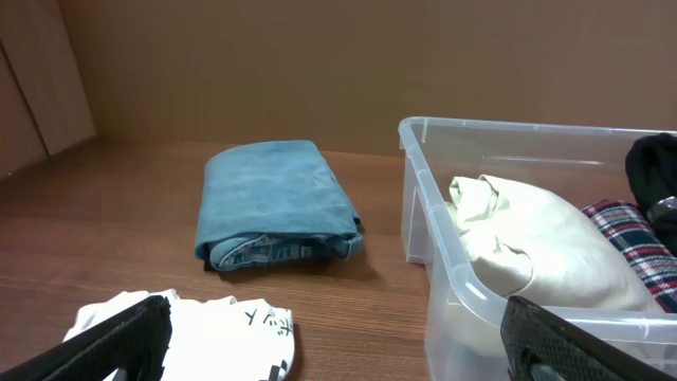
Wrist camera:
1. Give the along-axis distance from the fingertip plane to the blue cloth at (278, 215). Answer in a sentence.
In the gripper's forward direction, the gap from the tips to the blue cloth at (278, 215) measures 0.235 meters.
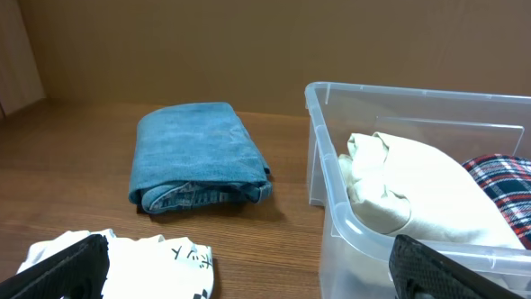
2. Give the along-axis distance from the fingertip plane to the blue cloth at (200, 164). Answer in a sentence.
In the gripper's forward direction, the gap from the tips to the blue cloth at (200, 164) measures 0.241 meters.
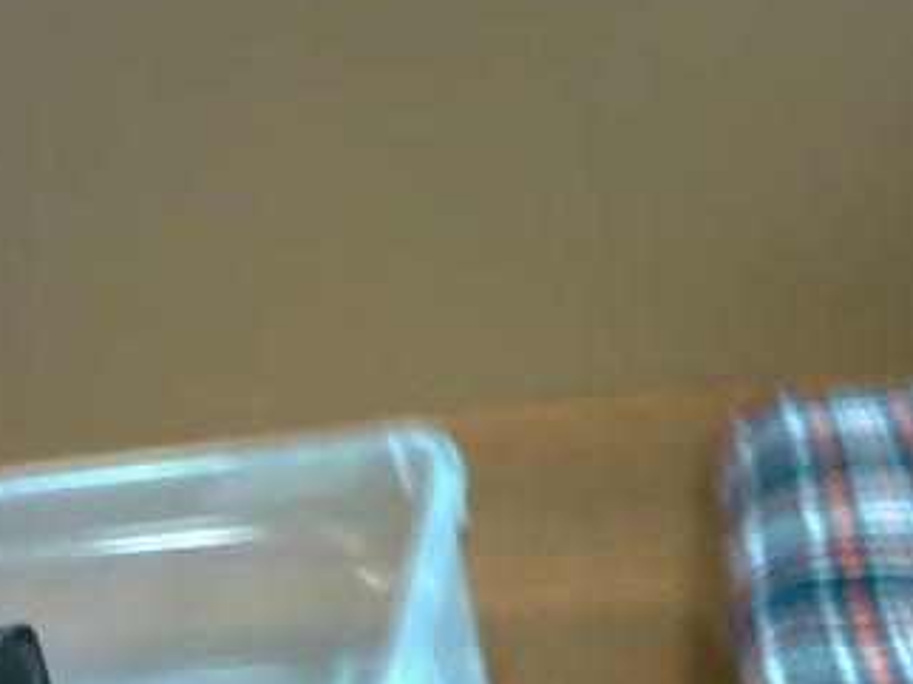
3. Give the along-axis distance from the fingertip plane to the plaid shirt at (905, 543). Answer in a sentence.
In the gripper's forward direction, the gap from the tips to the plaid shirt at (905, 543) measures 0.249 meters.
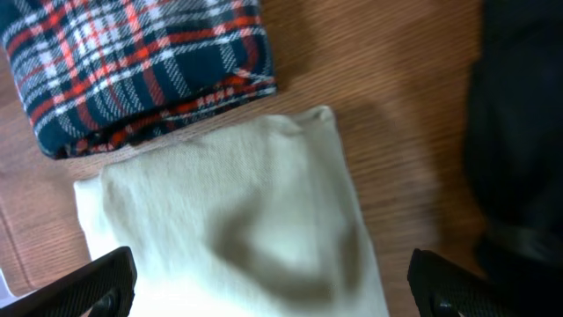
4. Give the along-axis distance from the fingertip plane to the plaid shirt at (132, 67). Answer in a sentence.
In the gripper's forward direction, the gap from the tips to the plaid shirt at (132, 67) measures 0.066 meters.
